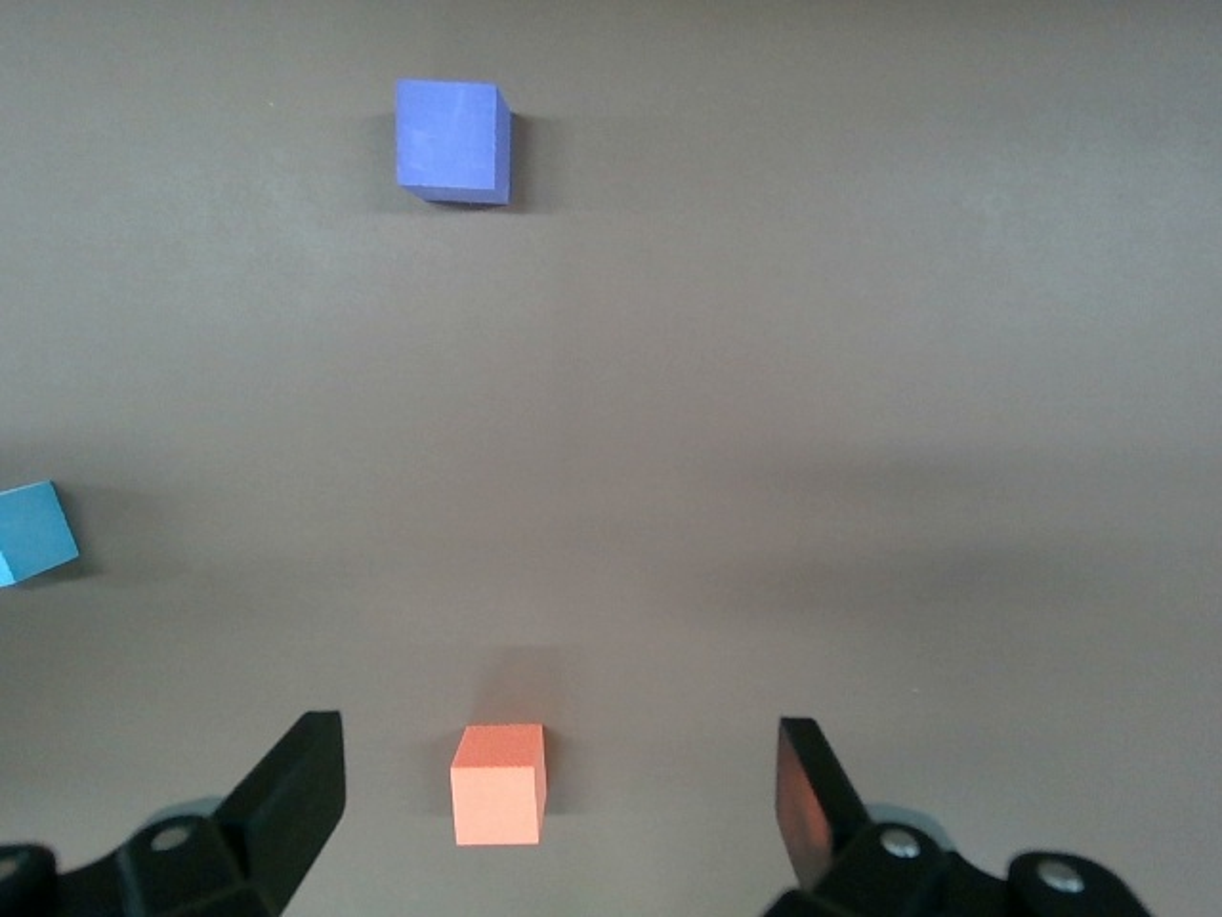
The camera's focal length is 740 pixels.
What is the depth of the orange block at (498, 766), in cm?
52.1
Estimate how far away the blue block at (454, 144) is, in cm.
42.0
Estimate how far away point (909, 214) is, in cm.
50.7
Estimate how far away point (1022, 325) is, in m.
0.523
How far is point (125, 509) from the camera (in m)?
0.546
